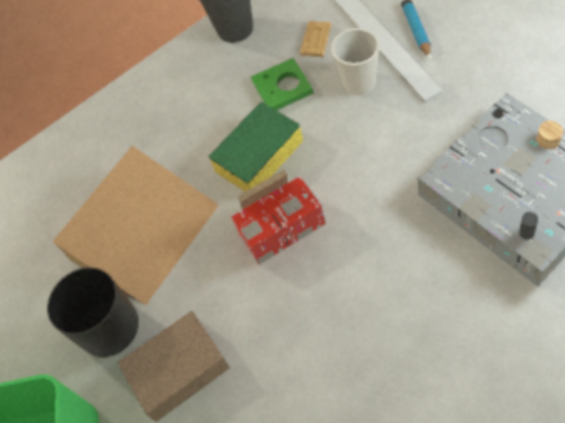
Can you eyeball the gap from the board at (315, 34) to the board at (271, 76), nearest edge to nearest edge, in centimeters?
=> 1.5
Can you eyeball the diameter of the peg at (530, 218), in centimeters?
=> 1.8
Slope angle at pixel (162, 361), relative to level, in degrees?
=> 0
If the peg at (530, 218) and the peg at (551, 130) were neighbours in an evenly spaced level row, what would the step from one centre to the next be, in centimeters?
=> 13.4
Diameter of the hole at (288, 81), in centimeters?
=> 3.4
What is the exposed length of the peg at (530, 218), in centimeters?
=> 3.4
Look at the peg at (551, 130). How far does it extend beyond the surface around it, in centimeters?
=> 2.2
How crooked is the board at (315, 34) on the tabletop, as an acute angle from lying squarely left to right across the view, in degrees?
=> 77
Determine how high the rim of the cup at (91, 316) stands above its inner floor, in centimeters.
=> 8.4
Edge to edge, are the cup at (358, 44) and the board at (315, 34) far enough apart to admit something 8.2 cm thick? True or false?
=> false
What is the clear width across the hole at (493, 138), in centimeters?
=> 3.8
